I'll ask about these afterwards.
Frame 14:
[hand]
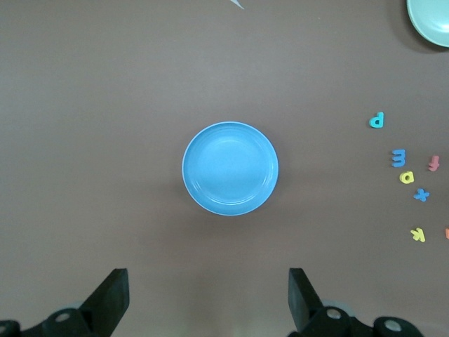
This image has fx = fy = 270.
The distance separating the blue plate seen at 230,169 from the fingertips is four hundred twenty-one millimetres.
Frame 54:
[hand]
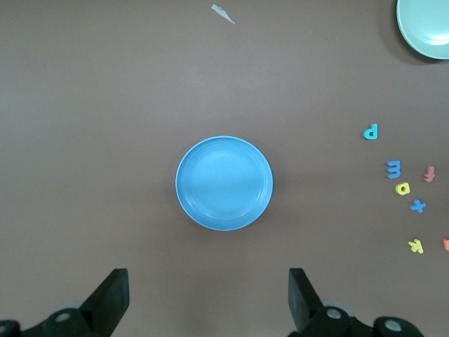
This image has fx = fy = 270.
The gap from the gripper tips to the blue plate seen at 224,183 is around four hundred eleven millimetres.
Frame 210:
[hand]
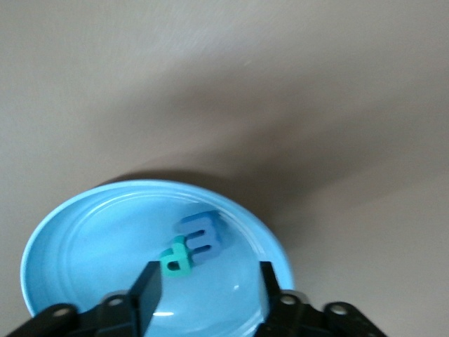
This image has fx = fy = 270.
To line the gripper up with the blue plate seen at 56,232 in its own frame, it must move nineteen millimetres up.
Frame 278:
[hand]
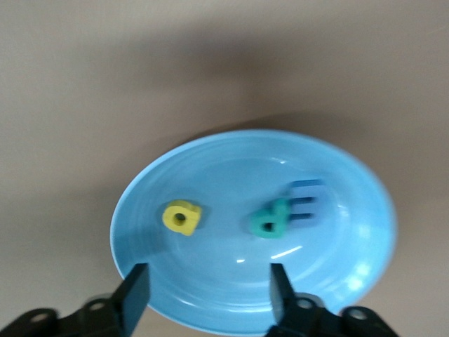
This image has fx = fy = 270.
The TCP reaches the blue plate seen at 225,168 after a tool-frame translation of ten millimetres right, sixty-three millimetres up and nineteen millimetres forward.
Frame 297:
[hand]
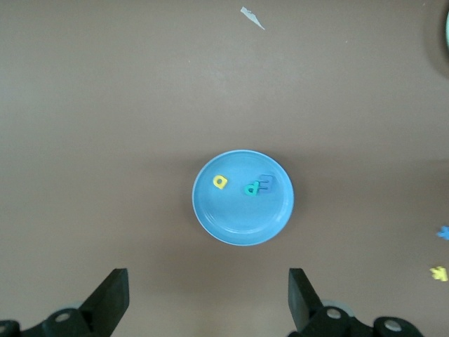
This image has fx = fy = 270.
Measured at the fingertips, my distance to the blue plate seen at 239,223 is four hundred five millimetres.
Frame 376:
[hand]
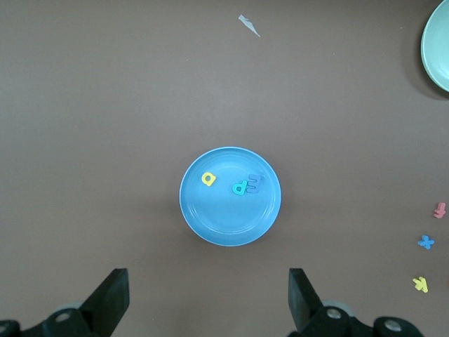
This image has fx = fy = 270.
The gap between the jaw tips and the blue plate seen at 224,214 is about three hundred eighty-nine millimetres.
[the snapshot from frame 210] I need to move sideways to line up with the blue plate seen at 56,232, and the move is one hundred seven millimetres left.
